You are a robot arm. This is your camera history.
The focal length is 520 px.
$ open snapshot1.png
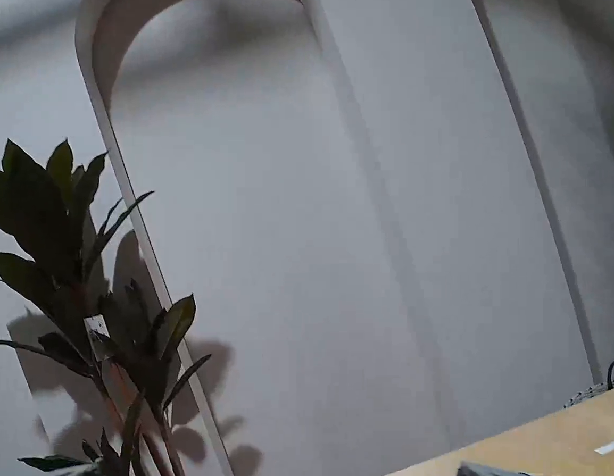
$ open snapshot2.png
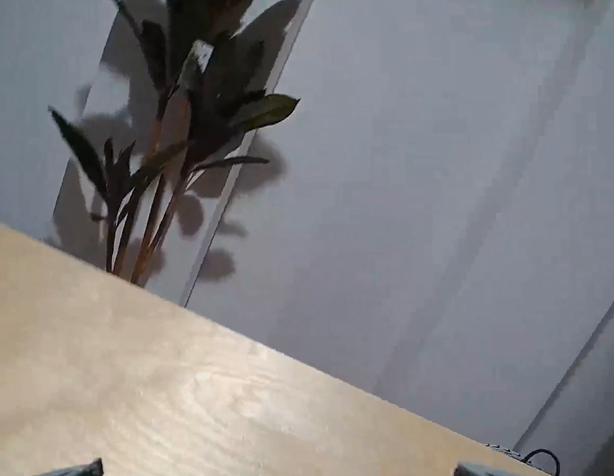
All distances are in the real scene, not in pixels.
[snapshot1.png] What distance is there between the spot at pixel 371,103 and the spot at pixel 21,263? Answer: roughly 1.15 m
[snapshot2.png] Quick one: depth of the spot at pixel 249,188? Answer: Depth: 1.83 m.
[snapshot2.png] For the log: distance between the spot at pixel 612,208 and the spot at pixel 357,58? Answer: I get 0.93 m.
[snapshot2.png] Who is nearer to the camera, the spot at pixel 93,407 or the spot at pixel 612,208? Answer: It looks like the spot at pixel 93,407 is nearer.
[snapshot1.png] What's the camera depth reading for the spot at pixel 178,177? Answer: That's 1.84 m.
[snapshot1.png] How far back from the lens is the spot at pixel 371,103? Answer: It's roughly 1.73 m from the lens.
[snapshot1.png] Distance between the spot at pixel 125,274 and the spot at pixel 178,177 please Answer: approx 0.43 m
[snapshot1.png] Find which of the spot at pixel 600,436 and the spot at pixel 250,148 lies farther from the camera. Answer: The more distant is the spot at pixel 250,148.
